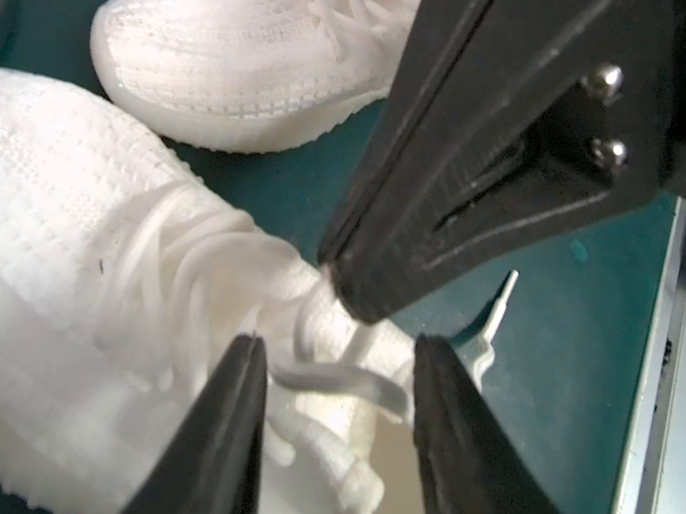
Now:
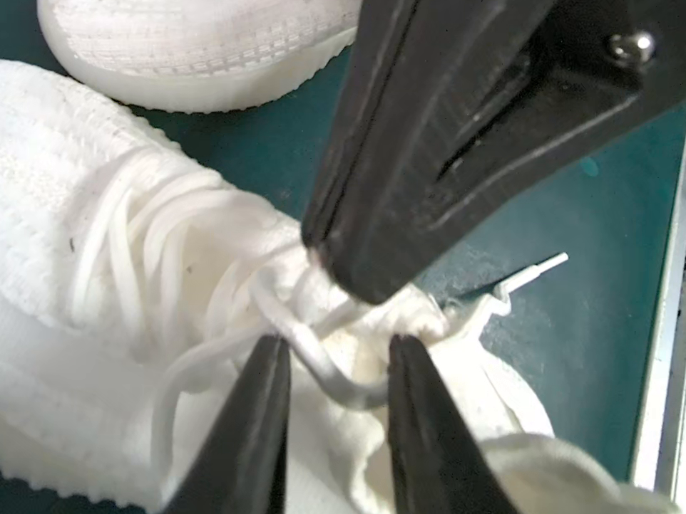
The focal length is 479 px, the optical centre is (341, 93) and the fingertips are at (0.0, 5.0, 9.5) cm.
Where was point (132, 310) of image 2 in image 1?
[156, 337]
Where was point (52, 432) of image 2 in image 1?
[60, 450]
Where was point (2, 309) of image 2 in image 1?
[29, 320]
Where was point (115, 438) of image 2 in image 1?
[120, 464]
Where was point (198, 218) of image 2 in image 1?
[229, 258]
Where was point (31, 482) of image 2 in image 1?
[28, 500]
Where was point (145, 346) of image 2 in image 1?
[165, 376]
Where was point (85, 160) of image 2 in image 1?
[123, 186]
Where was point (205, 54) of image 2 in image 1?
[239, 98]
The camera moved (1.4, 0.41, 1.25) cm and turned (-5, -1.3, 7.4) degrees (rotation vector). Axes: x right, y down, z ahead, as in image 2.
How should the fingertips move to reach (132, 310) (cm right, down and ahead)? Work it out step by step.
Same point in image 1: (156, 337)
Lens distortion: small
Without the rotation = (156, 337) rotated by (5, 1.3, -7.4) degrees = (204, 305)
Parallax in x = 204 - 132 = 72 px
Pixels from centre = 204 - 341 = -137 px
Depth = (focal length * move right - pixels from centre * move ahead) / parallax = (479 * 1.4 - (-137) * 1.25) / 72 = (670.6 - (-171.25)) / 72 = 841.85 / 72 = 11.7 cm
Right of the camera ~ -5.1 cm
Down from the camera ~ 5.0 cm
Offset = (right, down, depth) - fingertips = (-5.1, 5.0, 11.7) - (0.0, 5.0, 9.5) = (-5.1, 0.0, 2.2) cm
Would the fingertips close on that exact spot? no
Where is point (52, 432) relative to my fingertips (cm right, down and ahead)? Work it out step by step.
Same point in image 1: (60, 450)
Lens distortion: small
Without the rotation = (60, 450) rotated by (5, 1.3, -7.4) degrees = (133, 415)
Parallax in x = 133 - 52 = 81 px
Pixels from centre = 133 - 341 = -208 px
Depth = (focal length * move right - pixels from centre * move ahead) / parallax = (479 * 1.4 - (-208) * 1.25) / 81 = (670.6 - (-260)) / 81 = 930.6 / 81 = 11.5 cm
Right of the camera ~ -7.0 cm
Down from the camera ~ 7.7 cm
Offset = (right, down, depth) - fingertips = (-7.0, 7.7, 11.5) - (0.0, 5.0, 9.5) = (-7.0, 2.7, 2.0) cm
Would the fingertips close on that exact spot? no
